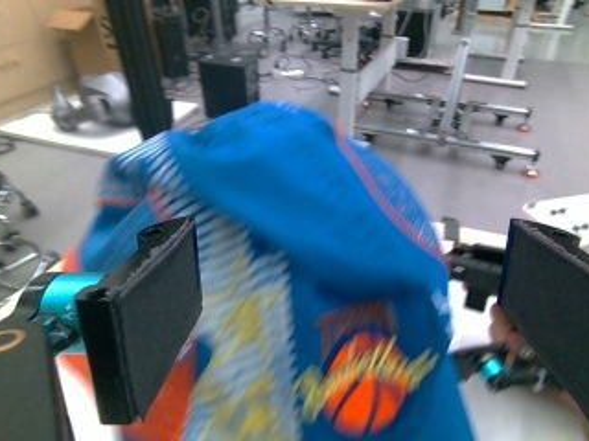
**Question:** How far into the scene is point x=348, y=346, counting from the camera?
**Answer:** 0.13 m.

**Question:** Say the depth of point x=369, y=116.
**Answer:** 2.34 m.

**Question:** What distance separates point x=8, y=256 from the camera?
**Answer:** 1.36 m.

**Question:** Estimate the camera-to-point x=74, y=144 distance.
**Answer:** 2.09 m.

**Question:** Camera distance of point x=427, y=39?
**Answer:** 3.06 m.

